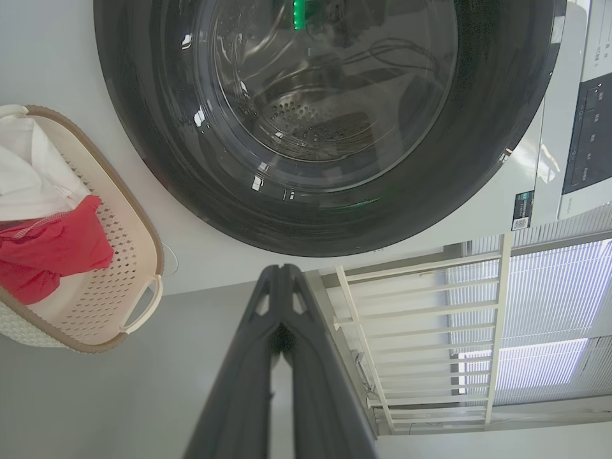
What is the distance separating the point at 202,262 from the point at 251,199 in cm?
15.6

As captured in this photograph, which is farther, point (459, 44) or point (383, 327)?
point (383, 327)

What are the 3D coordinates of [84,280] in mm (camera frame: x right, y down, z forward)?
(-378, 86, 487)

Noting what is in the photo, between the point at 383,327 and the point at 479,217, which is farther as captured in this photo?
the point at 383,327

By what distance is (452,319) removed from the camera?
1852mm

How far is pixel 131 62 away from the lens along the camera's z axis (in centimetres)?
35.1

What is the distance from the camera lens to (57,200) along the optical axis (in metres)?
0.35

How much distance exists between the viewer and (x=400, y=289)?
1.78 m

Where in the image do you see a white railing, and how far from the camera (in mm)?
[414, 318], 1861 mm

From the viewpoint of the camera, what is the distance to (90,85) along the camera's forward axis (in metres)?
0.41

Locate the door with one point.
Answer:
(510, 128)

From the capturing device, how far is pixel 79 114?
16.95 inches

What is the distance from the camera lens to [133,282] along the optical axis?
0.51 m

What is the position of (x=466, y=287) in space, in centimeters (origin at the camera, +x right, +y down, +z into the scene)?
(88.4, 31.9, 173.4)

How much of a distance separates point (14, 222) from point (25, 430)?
29.8cm

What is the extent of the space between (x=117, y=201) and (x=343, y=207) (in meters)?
0.36

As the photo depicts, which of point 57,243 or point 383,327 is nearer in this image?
point 57,243

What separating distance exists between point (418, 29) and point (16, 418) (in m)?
0.71

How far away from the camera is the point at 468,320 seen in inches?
73.39
